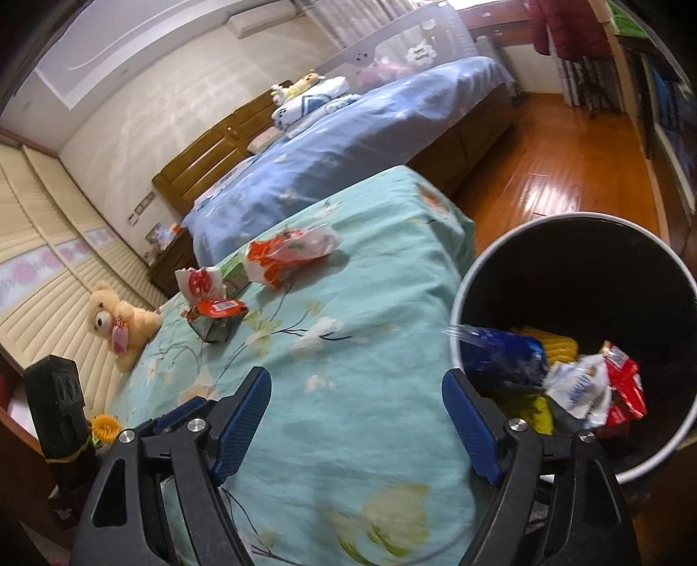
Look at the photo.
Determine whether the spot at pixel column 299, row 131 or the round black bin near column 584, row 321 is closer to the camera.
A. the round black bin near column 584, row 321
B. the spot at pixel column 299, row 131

A. the round black bin near column 584, row 321

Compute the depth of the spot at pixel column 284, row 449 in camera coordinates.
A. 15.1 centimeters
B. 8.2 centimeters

A. 15.1 centimeters

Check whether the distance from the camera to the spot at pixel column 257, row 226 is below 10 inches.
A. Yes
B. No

B. No

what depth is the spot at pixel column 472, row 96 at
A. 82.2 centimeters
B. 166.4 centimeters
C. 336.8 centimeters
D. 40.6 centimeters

A. 82.2 centimeters

